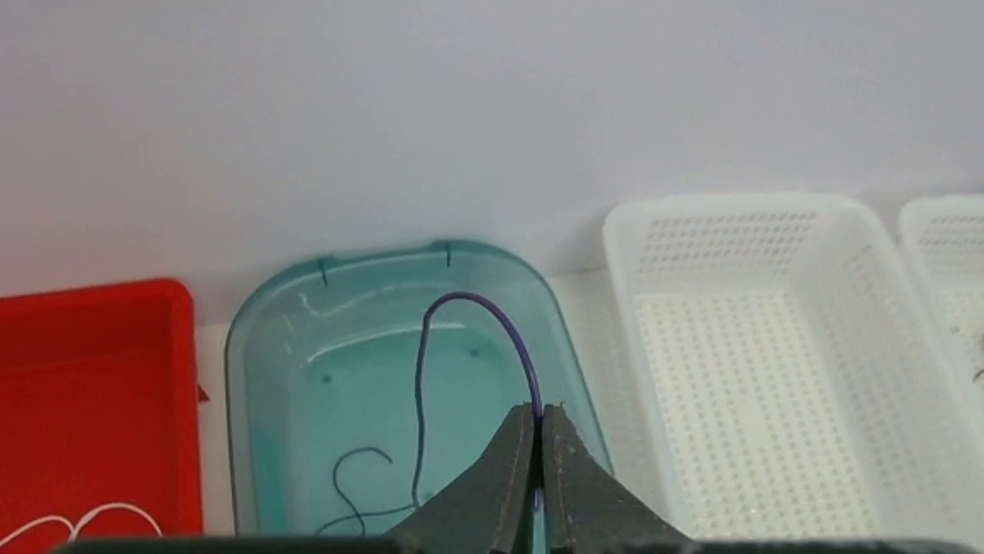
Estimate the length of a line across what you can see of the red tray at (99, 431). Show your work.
Actual size ≈ 16.0 cm
Edge pixels: (91, 288), (100, 504)
Size in the image = √((100 − 91)² + (504 − 288)²) = 216 px
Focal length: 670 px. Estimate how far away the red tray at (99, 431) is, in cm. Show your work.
Distance = focal length × actual size ÷ size in the image = 670 × 16.0 ÷ 216 = 49.6 cm
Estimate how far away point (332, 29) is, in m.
0.354
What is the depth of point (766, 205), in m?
0.593
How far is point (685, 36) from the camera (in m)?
0.417
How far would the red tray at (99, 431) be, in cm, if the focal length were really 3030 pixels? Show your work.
Distance = focal length × actual size ÷ size in the image = 3030 × 16.0 ÷ 216 = 224.4 cm
